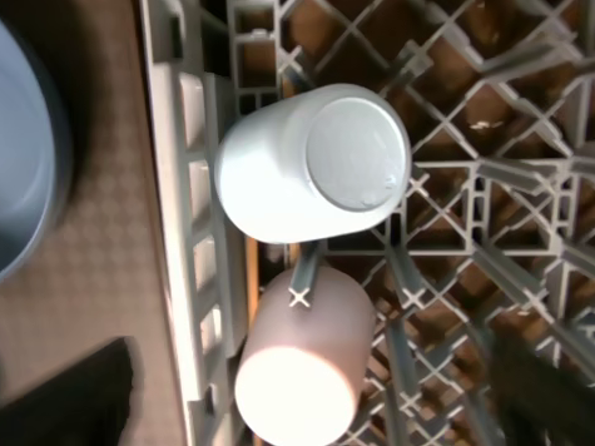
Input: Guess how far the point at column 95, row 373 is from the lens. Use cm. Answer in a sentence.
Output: The camera sees the point at column 95, row 373 at a depth of 8.4 centimetres.
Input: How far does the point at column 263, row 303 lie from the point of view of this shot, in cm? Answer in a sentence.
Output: The range from the camera to the point at column 263, row 303 is 23.2 centimetres.
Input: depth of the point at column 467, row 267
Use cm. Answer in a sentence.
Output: The depth of the point at column 467, row 267 is 26.7 centimetres.
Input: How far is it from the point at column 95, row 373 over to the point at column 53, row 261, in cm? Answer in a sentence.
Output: The distance separating the point at column 95, row 373 and the point at column 53, row 261 is roughly 26.0 centimetres.
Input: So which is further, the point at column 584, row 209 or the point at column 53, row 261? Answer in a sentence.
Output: Of the point at column 584, row 209 and the point at column 53, row 261, the more distant from the viewpoint is the point at column 53, row 261.
